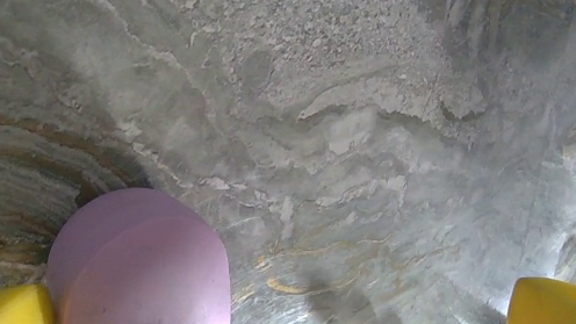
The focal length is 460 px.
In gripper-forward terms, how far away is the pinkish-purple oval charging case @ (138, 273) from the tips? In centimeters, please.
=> Approximately 0.5cm.
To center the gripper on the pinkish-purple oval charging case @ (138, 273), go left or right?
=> My answer: left.
